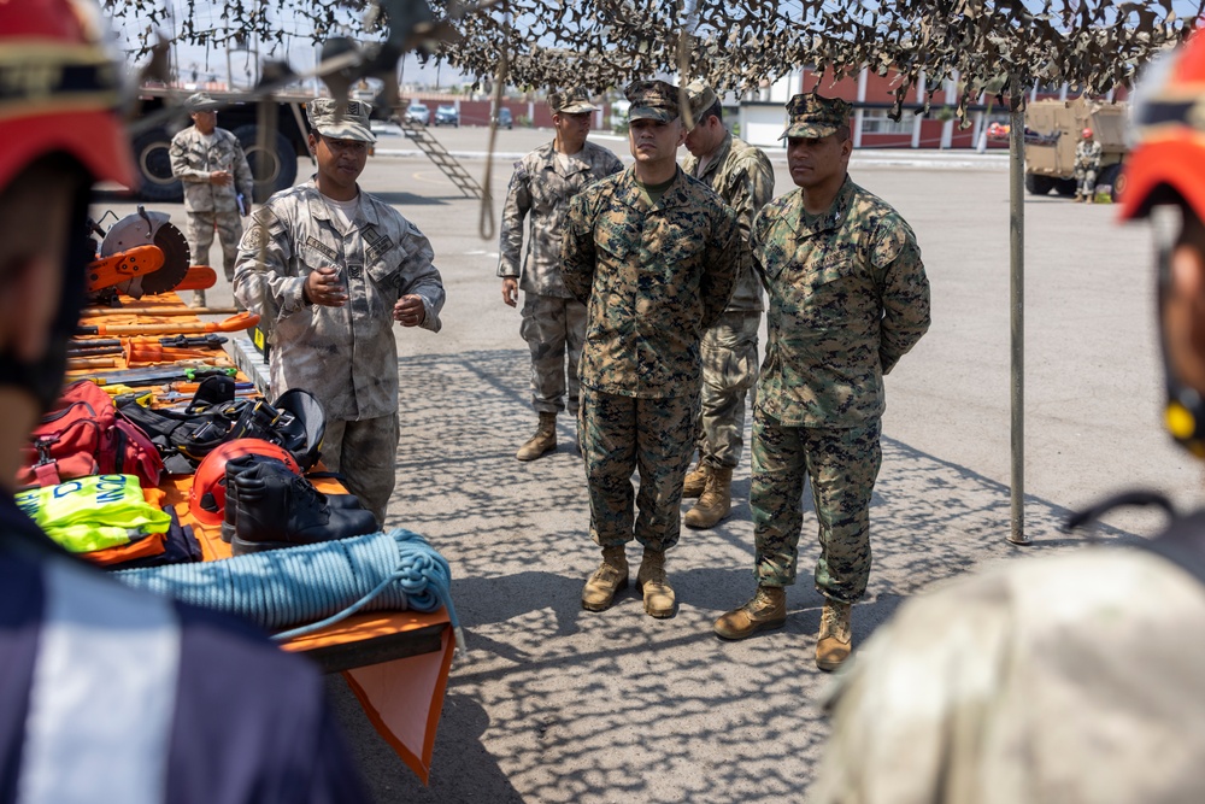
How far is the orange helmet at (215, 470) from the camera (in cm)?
353.1
